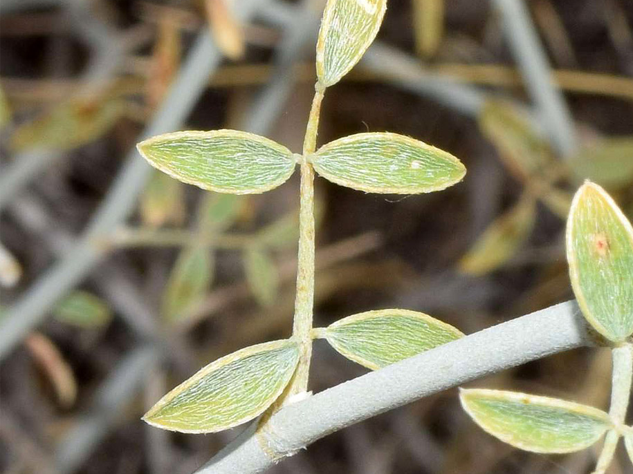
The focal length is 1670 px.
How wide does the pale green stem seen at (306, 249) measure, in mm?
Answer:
Approximately 1 millimeter.
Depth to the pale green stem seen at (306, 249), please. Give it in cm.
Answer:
Depth: 10.4 centimeters.
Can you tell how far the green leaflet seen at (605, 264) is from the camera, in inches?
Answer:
The camera is 3.9 inches from the green leaflet seen at (605, 264).
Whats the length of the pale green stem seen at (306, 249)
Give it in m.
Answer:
Roughly 0.020 meters at its longest.
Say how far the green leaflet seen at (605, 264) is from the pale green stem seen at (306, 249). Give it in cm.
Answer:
~1.9 centimeters
